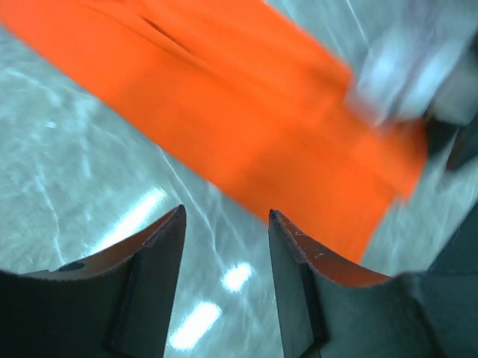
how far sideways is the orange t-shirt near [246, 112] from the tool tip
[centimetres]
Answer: right: 1.3 cm
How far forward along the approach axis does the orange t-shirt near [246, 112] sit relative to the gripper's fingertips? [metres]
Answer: 0.183 m
